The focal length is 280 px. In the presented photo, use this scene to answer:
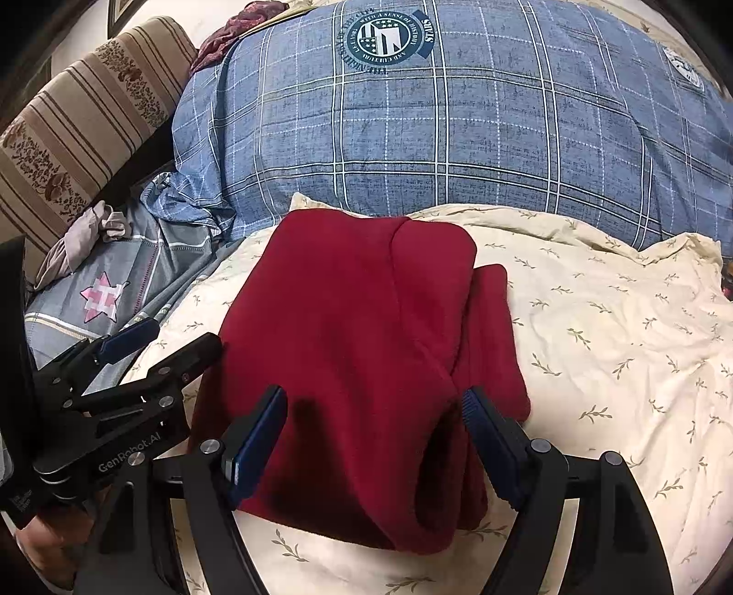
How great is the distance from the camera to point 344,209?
415 mm

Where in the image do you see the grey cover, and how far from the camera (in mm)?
(137,284), 344 mm

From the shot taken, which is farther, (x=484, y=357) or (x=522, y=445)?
(x=484, y=357)

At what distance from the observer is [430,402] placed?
0.378ft

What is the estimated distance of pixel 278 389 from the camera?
10.6cm

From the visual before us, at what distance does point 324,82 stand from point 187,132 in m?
0.34

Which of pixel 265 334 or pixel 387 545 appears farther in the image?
pixel 265 334

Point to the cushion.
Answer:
(77, 119)

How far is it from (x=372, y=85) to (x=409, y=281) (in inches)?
13.53

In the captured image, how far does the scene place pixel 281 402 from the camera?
10.4cm

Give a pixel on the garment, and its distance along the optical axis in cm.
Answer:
[358, 320], 16.9 cm

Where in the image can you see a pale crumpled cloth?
(77, 242)

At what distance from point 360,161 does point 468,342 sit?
324 mm

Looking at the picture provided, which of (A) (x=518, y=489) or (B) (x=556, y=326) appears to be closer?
(A) (x=518, y=489)

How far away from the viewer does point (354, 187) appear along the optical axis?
0.39m

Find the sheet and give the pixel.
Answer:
(618, 343)

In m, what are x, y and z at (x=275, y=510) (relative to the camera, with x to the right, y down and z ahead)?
(-0.046, 0.094, 0.104)

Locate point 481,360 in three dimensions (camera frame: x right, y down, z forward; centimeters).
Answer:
(6.4, 2.8, 15.3)

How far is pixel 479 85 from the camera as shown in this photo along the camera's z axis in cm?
27.0

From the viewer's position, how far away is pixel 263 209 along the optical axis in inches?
17.95

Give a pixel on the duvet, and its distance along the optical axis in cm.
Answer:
[458,128], 30.8 cm

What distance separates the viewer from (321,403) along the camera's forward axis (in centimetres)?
13.2

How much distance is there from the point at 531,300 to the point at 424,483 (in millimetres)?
197
